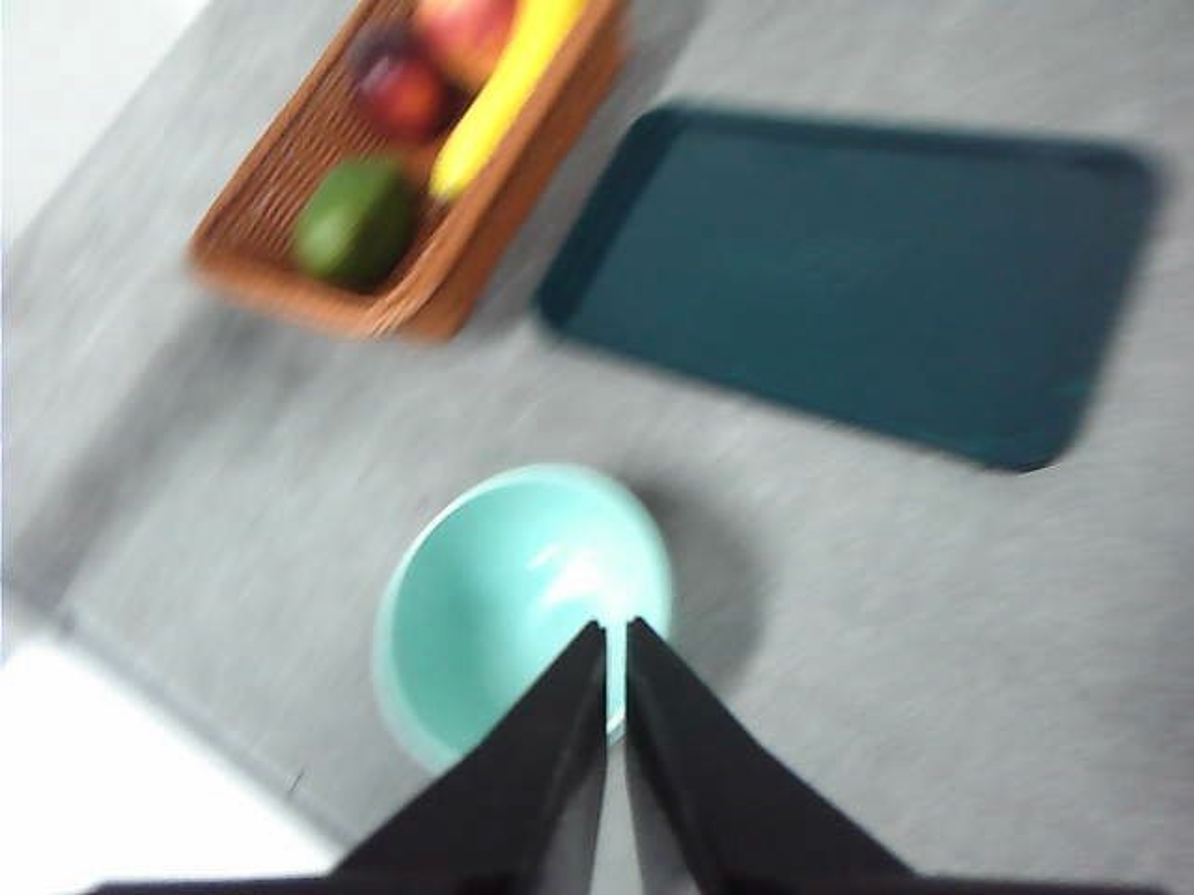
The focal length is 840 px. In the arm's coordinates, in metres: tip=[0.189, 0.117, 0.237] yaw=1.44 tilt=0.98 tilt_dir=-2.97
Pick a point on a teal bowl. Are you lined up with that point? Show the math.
Teal bowl: at (541, 550)
Going straight down, the gripper lands at: (862, 832)
Offset right in the image ~ -0.120 m
Offset up in the image ~ 0.117 m
Image right, in the arm's axes = (cos(yaw), sin(yaw)) = (cos(1.44), sin(1.44)) = (0.130, 0.991)
Image up, in the arm's axes = (-sin(yaw), cos(yaw)) = (-0.991, 0.130)
Move = offset right * image right + offset up * image up = -0.120 * (0.130, 0.991) + 0.117 * (-0.991, 0.130) = (-0.132, -0.104) m
New position = tip + move = (0.189, 0.117) + (-0.132, -0.104) = (0.057, 0.013) m
Distance to move = sqrt((-0.132)**2 + (-0.104)**2) = 0.168 m
Lined up (within 0.02 m)? 0.168 >= 0.02, so no
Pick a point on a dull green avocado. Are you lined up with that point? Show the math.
Dull green avocado: at (355, 228)
Going straight down, the gripper lands at: (862, 832)
Offset right in the image ~ -0.219 m
Offset up in the image ~ 0.305 m
Image right, in the arm's axes = (cos(yaw), sin(yaw)) = (cos(1.44), sin(1.44)) = (0.130, 0.991)
Image up, in the arm's axes = (-sin(yaw), cos(yaw)) = (-0.991, 0.130)
Move = offset right * image right + offset up * image up = -0.219 * (0.130, 0.991) + 0.305 * (-0.991, 0.130) = (-0.331, -0.177) m
New position = tip + move = (0.189, 0.117) + (-0.331, -0.177) = (-0.142, -0.060) m
Distance to move = sqrt((-0.331)**2 + (-0.177)**2) = 0.375 m
Lined up (within 0.02 m)? 0.375 >= 0.02, so no
